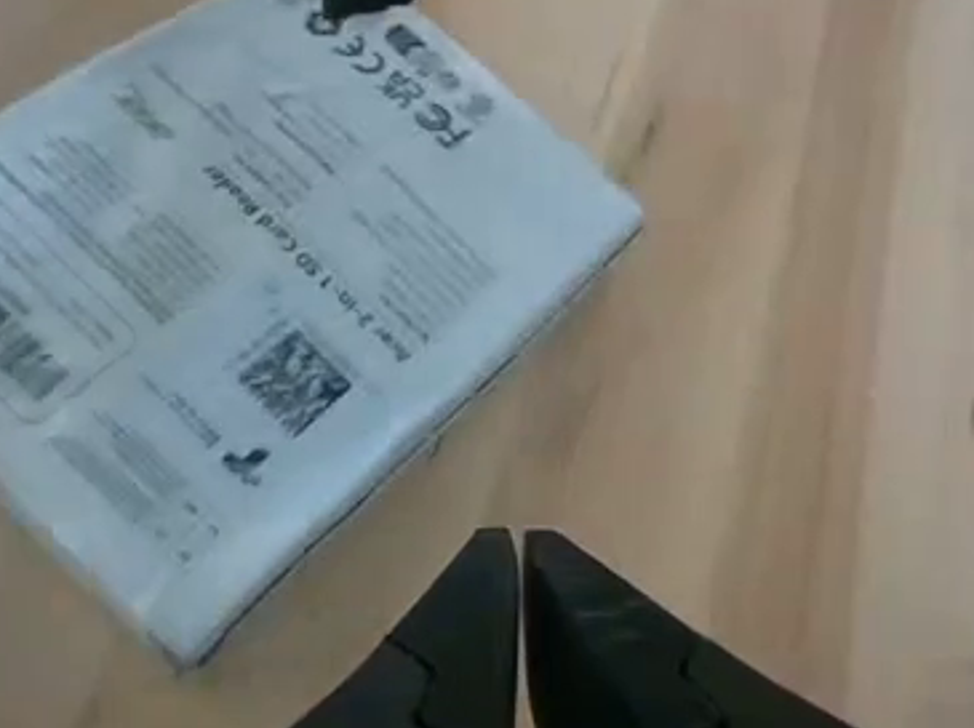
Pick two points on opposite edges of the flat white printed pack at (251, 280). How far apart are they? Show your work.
Real span ≈ 8.5 cm
Edges: (54, 81), (417, 449)
Span in the image = sqrt((417 - 54)^2 + (449 - 81)^2) = 517 px
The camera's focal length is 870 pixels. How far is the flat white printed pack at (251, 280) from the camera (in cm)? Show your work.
Distance = focal length * real span / span in the image = 870 * 8.5 / 517 = 14.3 cm
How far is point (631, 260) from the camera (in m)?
0.183
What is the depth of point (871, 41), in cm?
23.4
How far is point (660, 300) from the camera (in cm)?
18.2
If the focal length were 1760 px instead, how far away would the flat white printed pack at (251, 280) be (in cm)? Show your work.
Distance = focal length * real span / span in the image = 1760 * 8.5 / 517 = 28.9 cm
